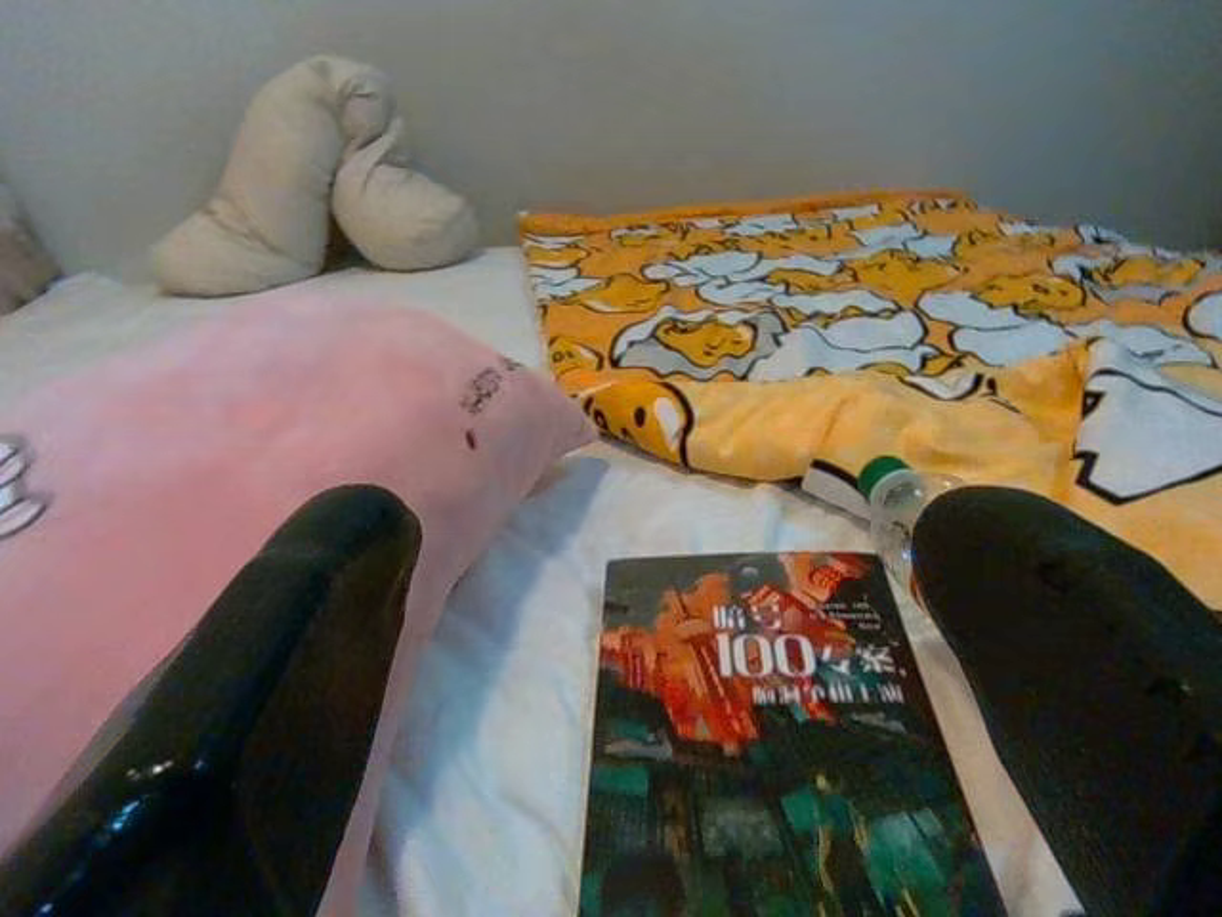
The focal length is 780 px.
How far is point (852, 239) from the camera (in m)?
1.064
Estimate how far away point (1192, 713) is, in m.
0.062
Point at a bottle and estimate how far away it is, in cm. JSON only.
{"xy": [896, 501], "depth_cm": 40.3}
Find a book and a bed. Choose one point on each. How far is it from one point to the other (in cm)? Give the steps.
Book: at (781, 767), depth ≈ 29.7 cm
Bed: at (497, 767), depth ≈ 31.6 cm
Difference across the image ≈ 11.1 cm
Depth difference = 31.6 − 29.7 = 1.9 cm
Straight-line distance = √(difference across the image² + depth difference²) = √(11.1² + 1.9²) = 11.3 cm
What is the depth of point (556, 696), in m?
0.347
